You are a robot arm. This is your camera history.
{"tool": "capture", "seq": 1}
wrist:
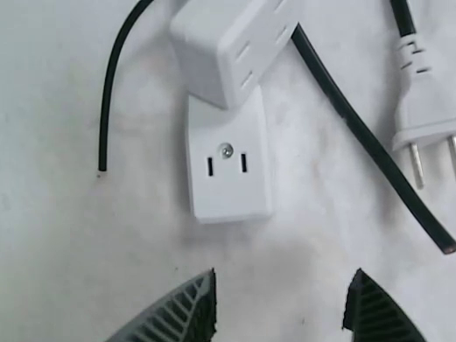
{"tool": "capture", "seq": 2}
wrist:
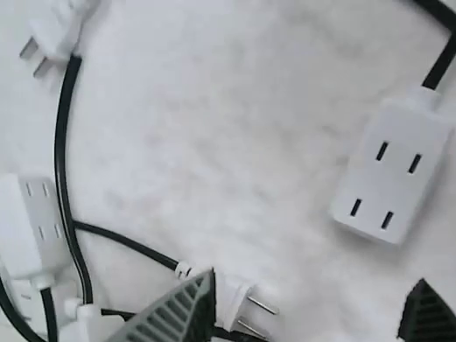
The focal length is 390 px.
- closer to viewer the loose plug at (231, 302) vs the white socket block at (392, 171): The white socket block.
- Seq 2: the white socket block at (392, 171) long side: 5.1 cm.
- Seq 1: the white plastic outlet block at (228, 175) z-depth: 13.6 cm.
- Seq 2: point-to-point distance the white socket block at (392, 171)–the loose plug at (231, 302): 9.1 cm.
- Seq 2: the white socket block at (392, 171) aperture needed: 2.9 cm.
